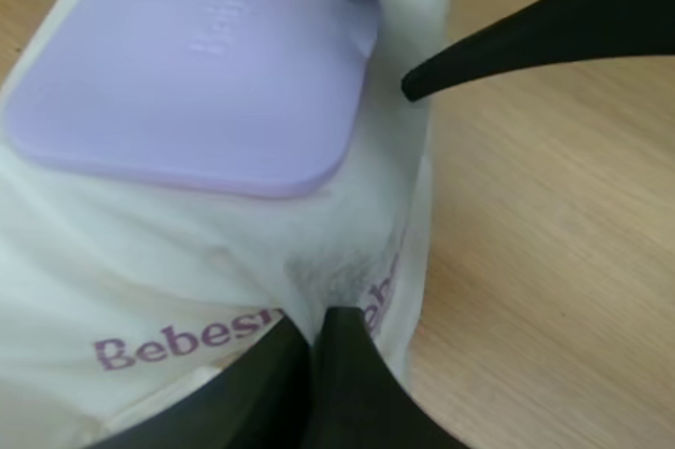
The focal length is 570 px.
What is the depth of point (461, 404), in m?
0.208
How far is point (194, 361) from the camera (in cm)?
11.5
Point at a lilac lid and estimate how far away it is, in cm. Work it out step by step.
Location: (194, 47)
Opposite edges: (59, 26), (364, 70)
Apparent span = √((364 − 59)² + (70 − 26)²) = 308 px
Physical span ≈ 7.1 cm
Depth = focal length × physical span ÷ apparent span = 570 × 7.1 ÷ 308 = 13.1 cm
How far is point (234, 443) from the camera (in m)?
0.067
